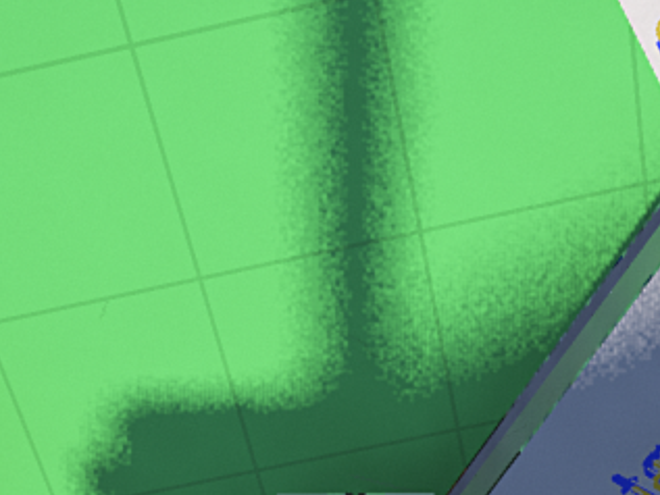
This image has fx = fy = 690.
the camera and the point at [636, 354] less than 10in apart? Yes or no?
Yes
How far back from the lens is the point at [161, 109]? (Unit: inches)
4.7in.
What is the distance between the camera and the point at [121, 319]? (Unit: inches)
Somewhere near 5.0in.
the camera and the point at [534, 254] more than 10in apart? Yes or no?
No
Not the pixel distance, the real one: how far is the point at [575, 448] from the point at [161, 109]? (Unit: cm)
I'd say 9.1cm.
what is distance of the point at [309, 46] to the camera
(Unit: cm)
11.6cm or so.
